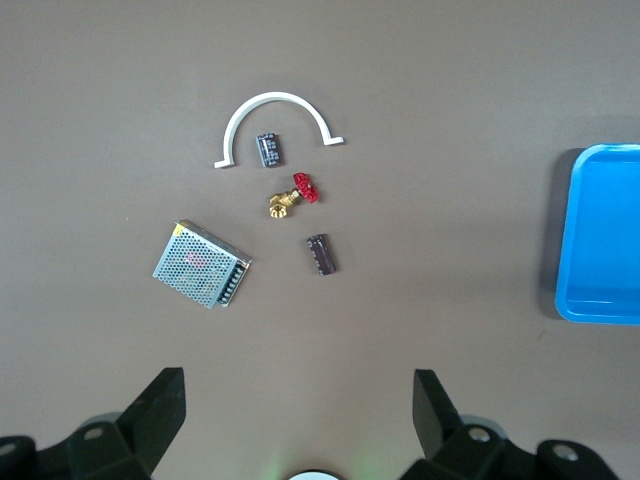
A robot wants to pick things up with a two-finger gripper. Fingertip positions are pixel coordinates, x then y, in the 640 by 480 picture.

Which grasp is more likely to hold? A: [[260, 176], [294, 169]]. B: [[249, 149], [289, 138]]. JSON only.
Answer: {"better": "B", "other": "slips"}

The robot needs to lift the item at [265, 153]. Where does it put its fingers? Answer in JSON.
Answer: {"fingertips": [[256, 154], [285, 146]]}

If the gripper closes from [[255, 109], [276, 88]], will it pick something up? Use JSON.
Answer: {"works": false, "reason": "finger_hits_object"}

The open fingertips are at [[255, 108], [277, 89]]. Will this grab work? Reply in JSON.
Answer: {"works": false, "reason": "finger_hits_object"}

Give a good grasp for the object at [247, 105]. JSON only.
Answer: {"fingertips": [[266, 88], [270, 108]]}

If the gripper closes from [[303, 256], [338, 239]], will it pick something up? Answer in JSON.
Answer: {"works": true}

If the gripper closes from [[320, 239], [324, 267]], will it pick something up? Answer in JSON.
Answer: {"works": false, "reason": "too_narrow"}

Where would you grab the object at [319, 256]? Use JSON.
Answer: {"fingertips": [[309, 258], [336, 248]]}

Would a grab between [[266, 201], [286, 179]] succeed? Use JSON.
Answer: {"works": false, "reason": "misses"}

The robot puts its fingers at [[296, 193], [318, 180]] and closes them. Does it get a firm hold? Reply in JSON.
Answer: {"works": true}

